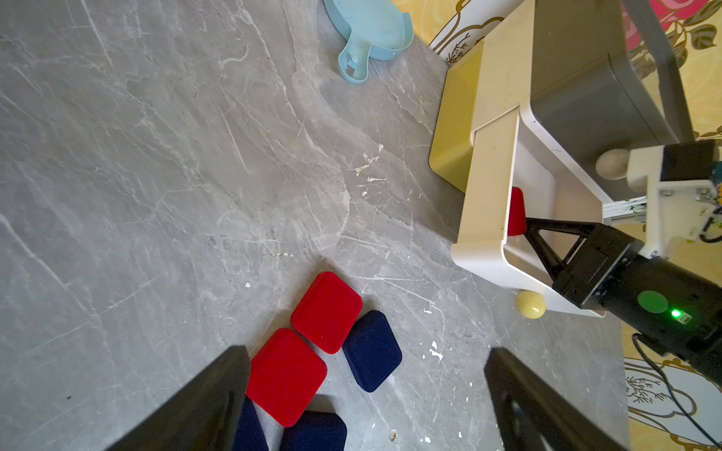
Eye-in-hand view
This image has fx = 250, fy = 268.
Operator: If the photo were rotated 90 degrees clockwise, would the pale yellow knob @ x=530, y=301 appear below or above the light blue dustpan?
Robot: below
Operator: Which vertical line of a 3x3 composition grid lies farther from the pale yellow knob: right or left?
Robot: left
